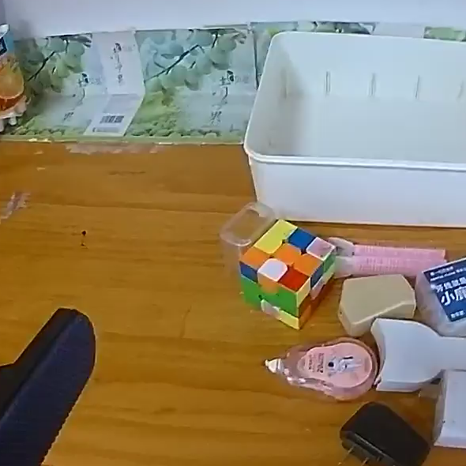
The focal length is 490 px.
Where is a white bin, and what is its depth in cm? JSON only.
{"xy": [399, 132], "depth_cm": 57.3}
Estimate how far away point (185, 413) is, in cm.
32.0
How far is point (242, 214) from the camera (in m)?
0.396
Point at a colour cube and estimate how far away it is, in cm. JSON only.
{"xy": [284, 271], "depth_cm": 35.6}
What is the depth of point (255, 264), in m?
0.360
